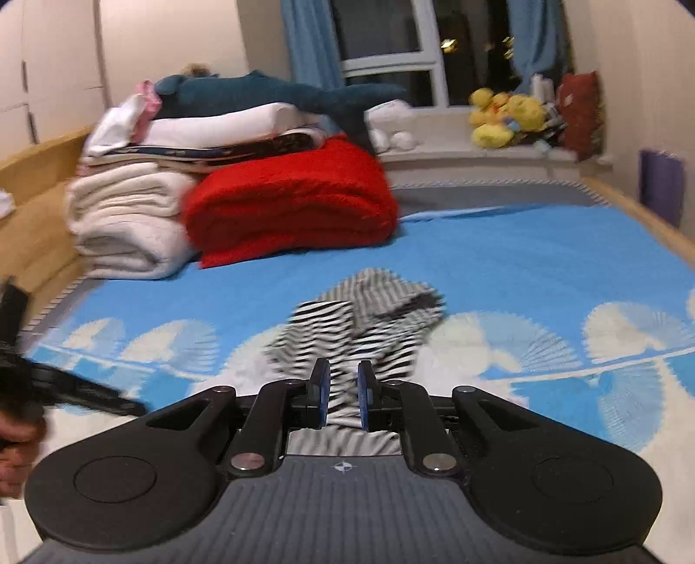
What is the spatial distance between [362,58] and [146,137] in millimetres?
1416

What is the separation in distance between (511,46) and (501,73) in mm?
209

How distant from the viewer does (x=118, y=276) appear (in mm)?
927

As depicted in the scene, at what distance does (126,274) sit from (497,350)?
3.530ft

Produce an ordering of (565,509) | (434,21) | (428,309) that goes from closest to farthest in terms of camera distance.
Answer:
(565,509)
(428,309)
(434,21)

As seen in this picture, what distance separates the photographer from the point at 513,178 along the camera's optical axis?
3.590 feet

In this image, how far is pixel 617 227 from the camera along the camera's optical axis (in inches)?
27.02

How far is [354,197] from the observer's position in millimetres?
737

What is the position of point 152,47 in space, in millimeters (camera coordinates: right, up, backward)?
(-873, 1109, -959)

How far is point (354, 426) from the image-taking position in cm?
37.4

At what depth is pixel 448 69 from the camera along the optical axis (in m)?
1.574

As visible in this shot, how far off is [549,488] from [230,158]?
941 mm

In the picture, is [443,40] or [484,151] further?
[443,40]

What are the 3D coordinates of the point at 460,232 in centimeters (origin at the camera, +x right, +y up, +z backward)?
(29.9, 15.3, -80.2)

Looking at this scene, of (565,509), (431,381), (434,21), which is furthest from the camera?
(434,21)

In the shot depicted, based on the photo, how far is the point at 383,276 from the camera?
0.624m

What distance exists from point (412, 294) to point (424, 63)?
1.765 metres

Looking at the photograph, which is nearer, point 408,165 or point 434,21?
point 408,165

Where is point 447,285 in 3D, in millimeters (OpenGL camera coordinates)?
(199, 12, -615)

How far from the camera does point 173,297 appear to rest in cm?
76.9

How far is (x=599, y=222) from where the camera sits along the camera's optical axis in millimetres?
724

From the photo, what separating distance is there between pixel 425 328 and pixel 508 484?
18.32 inches

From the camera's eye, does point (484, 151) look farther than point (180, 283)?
Yes
